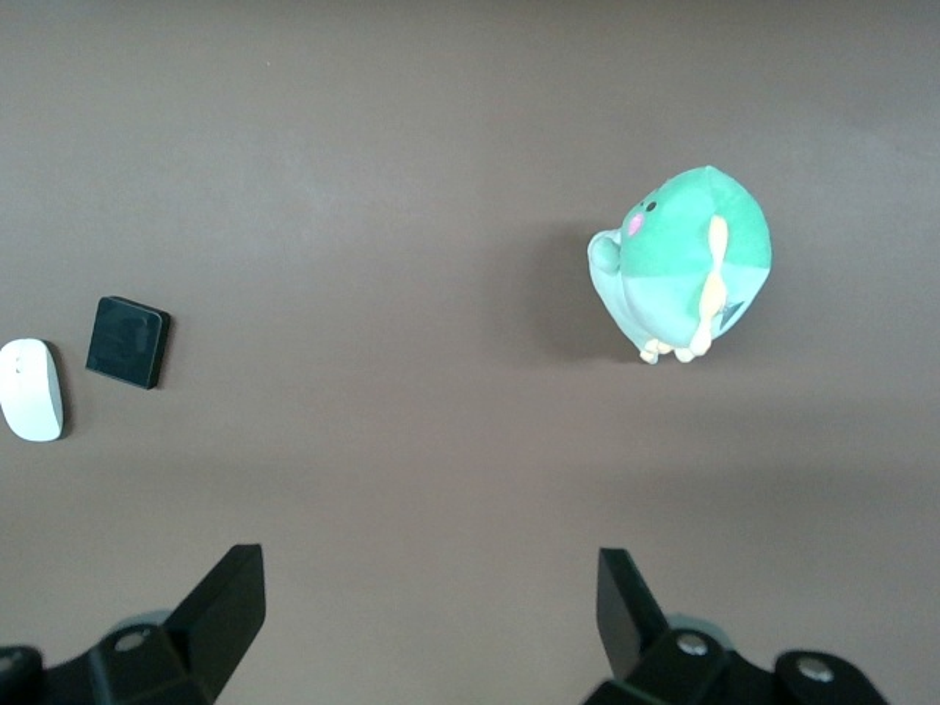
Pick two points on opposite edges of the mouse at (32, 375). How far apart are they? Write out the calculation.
True size ~ 11.4 cm
Edges: (32, 338), (32, 441)
Apparent size = 441 - 338 = 103 px
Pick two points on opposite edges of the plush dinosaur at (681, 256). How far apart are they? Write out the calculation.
True size ~ 10.8 cm
Edges: (641, 203), (733, 325)
Apparent size = sqrt((733 - 641)**2 + (325 - 203)**2) = 153 px
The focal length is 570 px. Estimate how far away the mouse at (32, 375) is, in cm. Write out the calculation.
Distance = focal length * true size / apparent size = 570 * 11.4 / 103 = 63.1 cm
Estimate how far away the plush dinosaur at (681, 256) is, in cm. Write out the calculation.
Distance = focal length * true size / apparent size = 570 * 10.8 / 153 = 40.2 cm
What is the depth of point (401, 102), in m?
0.555
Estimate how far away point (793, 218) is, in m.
0.540
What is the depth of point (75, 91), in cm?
57.9
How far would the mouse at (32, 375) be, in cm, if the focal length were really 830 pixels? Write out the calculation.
Distance = focal length * true size / apparent size = 830 * 11.4 / 103 = 91.9 cm
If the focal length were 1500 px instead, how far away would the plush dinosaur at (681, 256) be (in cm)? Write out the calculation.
Distance = focal length * true size / apparent size = 1500 * 10.8 / 153 = 105.9 cm
